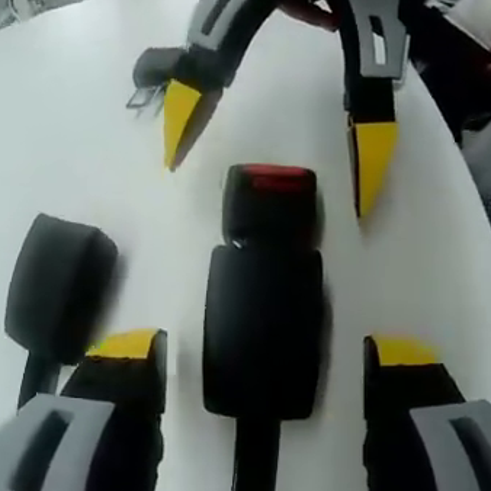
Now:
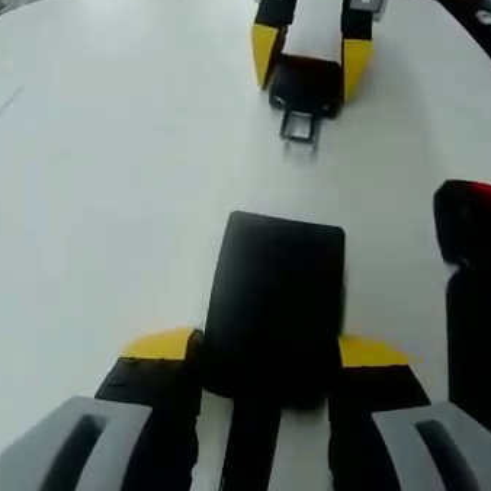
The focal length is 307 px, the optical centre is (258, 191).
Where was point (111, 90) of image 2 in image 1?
[16, 119]
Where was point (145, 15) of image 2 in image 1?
[61, 45]
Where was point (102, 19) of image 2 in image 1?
[29, 52]
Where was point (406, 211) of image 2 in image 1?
[206, 196]
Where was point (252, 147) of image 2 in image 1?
[92, 154]
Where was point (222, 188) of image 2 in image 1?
[64, 189]
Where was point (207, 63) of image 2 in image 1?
[87, 86]
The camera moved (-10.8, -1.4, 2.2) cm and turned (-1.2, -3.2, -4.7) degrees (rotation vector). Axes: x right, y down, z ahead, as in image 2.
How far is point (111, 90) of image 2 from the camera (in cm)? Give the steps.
In image 1: (16, 119)
Lens distortion: too large to triangulate
Depth ~ 23.6 cm
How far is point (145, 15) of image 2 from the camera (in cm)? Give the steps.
In image 1: (61, 45)
Lens distortion: too large to triangulate
Depth ~ 34.6 cm
